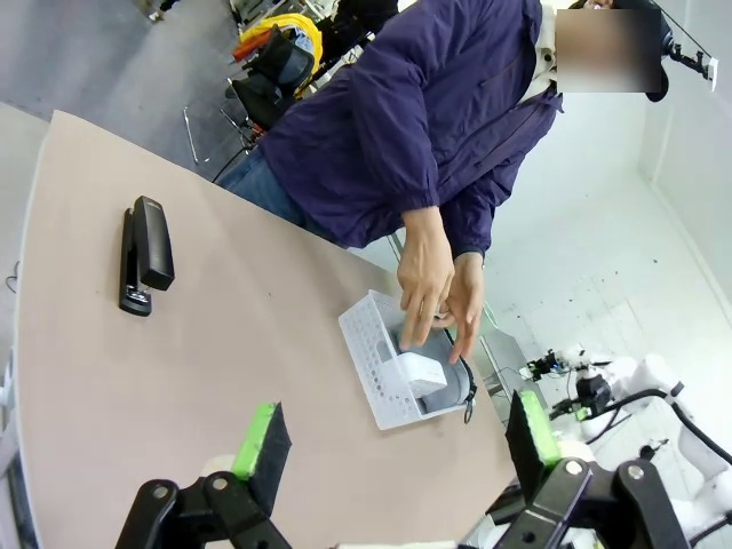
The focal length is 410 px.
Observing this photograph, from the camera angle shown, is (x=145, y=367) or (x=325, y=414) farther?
(x=325, y=414)

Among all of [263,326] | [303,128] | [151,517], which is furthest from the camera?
[303,128]

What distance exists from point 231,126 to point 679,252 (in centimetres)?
371.5

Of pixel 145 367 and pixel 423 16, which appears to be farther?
pixel 423 16

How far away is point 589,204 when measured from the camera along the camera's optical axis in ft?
11.32

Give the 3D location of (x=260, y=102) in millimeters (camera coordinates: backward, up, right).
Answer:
(-1670, 872, -513)

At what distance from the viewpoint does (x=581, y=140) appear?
9.010 ft

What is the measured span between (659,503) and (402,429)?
1.986ft

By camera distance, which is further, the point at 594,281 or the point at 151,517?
the point at 594,281

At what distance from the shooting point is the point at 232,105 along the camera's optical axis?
2409mm

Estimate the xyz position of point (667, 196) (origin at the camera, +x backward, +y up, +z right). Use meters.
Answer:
(-2.980, 0.899, 2.626)

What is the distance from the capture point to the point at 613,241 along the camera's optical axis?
3.30 metres

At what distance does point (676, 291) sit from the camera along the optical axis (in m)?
2.95

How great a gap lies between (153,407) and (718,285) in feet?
13.31

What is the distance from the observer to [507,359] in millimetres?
2394

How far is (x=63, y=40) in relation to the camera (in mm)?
1241

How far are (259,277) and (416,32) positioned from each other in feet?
1.35

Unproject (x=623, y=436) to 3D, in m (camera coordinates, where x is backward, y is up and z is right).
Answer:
(-2.879, -1.167, 2.082)

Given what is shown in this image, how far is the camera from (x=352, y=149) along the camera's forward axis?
68.5cm

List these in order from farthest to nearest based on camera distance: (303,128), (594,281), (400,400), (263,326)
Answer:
(594,281) > (303,128) > (400,400) > (263,326)

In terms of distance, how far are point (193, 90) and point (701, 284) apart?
13.674 ft

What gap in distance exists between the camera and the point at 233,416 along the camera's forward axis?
1.250ft

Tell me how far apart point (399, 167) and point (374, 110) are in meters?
0.09
